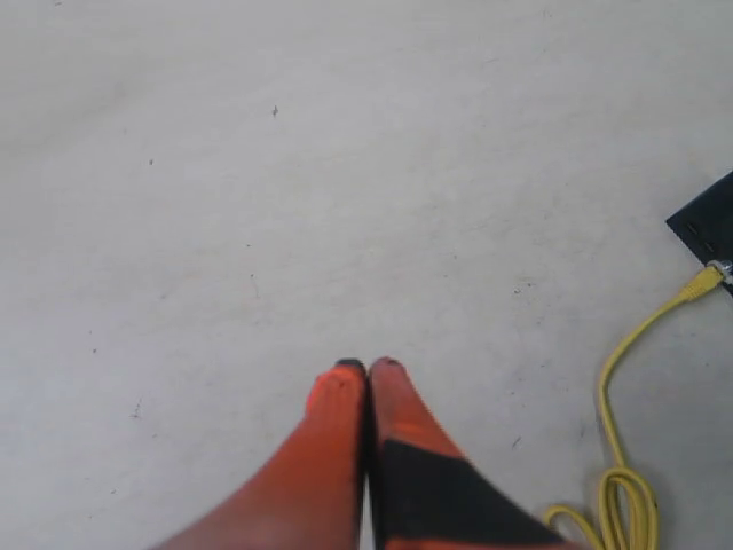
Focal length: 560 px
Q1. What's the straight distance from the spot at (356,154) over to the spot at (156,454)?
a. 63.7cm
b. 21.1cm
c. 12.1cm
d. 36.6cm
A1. b. 21.1cm

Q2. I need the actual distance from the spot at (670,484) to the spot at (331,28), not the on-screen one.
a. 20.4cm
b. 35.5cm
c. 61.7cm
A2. b. 35.5cm

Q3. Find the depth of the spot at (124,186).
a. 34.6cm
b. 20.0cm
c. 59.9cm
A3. a. 34.6cm

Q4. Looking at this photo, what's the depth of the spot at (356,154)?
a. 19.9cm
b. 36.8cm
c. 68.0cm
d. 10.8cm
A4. b. 36.8cm

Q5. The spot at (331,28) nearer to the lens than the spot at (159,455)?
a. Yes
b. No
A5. b. No

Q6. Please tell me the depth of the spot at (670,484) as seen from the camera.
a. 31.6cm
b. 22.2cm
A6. a. 31.6cm

